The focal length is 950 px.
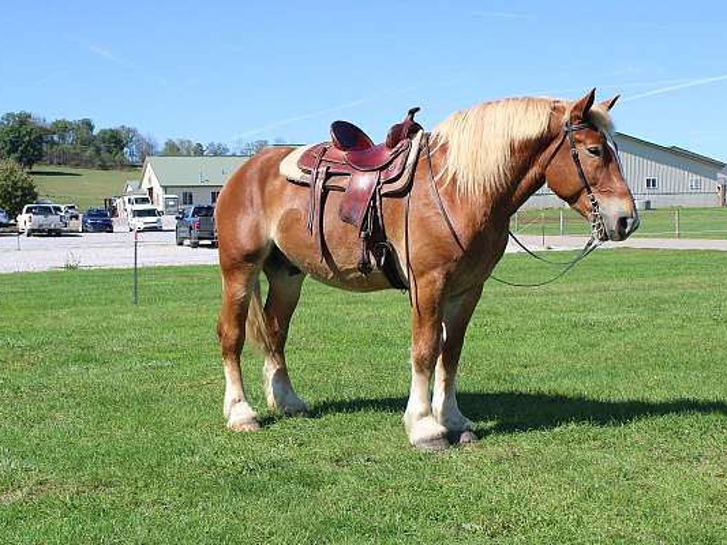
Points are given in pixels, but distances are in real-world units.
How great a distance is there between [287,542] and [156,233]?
177ft

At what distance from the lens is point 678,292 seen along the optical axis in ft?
54.2

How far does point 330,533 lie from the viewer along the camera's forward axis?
16.0 feet

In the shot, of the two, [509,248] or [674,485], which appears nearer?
[674,485]

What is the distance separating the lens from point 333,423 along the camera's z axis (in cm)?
739

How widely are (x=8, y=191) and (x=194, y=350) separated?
73.3 metres

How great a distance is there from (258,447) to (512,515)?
2.20 m

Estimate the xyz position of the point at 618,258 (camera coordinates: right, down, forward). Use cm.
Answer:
(702, -39, 2623)

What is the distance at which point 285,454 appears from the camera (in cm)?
649

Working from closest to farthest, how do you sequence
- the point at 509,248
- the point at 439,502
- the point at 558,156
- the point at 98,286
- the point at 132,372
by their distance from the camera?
the point at 439,502 < the point at 558,156 < the point at 132,372 < the point at 98,286 < the point at 509,248

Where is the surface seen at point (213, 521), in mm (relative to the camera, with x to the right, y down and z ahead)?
(-799, 1326, 5090)

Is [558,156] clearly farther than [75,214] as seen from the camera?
No

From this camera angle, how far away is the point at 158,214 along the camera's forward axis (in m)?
61.7

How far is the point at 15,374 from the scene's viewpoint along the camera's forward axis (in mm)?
9572

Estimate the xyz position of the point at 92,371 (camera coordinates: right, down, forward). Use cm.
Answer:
(-275, 100, 970)

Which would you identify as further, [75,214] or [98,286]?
[75,214]

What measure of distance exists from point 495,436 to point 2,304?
12143 millimetres

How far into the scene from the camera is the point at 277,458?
20.9 feet

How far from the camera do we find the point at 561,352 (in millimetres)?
10536

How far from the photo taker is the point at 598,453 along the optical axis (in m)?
6.33

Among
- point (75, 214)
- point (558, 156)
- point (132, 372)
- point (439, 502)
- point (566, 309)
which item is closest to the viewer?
point (439, 502)

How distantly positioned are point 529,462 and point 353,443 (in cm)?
129

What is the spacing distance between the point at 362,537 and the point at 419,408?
192 centimetres
